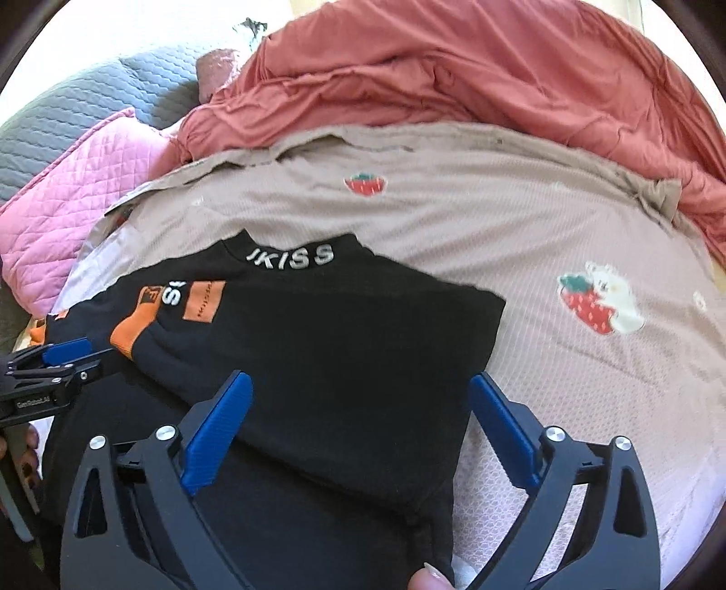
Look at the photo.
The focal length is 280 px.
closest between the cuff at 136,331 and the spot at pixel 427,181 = the cuff at 136,331
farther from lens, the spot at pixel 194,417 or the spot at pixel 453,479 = the spot at pixel 453,479
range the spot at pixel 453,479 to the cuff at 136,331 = 30 cm
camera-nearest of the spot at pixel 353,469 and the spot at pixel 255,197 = the spot at pixel 353,469
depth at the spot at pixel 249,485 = 13 cm
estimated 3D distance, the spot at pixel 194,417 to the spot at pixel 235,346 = 13 cm
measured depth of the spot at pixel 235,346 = 20 cm
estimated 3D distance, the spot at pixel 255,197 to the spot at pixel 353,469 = 36 cm
